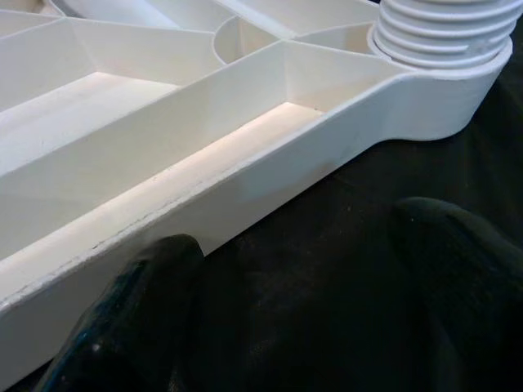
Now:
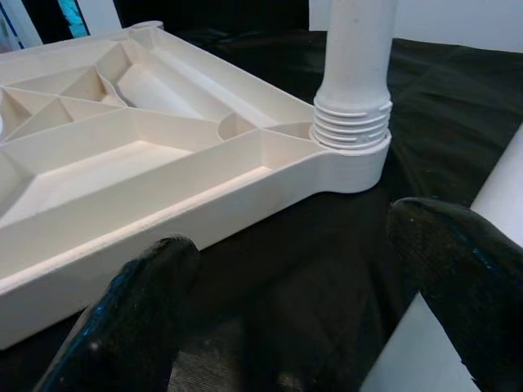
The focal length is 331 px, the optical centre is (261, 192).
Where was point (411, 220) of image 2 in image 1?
on the gripper
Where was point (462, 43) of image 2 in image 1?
out of view
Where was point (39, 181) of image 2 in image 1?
out of view
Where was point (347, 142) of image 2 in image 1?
[448, 55]
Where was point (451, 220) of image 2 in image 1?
on the gripper
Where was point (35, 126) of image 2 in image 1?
out of view
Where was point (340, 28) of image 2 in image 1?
out of view
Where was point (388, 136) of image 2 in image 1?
[509, 40]
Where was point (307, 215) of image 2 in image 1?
[370, 181]
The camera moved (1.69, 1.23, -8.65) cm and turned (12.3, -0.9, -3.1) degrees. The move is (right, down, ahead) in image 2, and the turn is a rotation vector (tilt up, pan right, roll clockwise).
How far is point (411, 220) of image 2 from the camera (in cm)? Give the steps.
Same point in image 1: it moves with the camera, so can't triangulate
Depth by eye ≈ 9.0 cm
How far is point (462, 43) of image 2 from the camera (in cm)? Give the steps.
Same point in image 1: out of view, so can't triangulate
Depth by eye ≈ 45.6 cm
